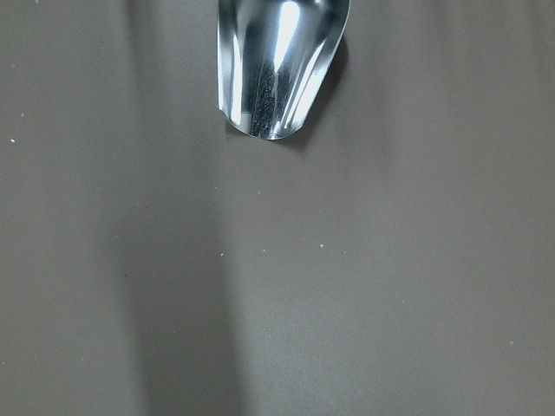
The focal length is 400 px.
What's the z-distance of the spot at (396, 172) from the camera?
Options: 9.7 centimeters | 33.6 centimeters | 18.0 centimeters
33.6 centimeters
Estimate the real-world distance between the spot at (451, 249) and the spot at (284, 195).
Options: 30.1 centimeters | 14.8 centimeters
14.8 centimeters
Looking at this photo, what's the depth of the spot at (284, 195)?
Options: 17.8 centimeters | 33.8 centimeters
33.8 centimeters
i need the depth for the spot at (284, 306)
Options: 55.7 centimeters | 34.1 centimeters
34.1 centimeters
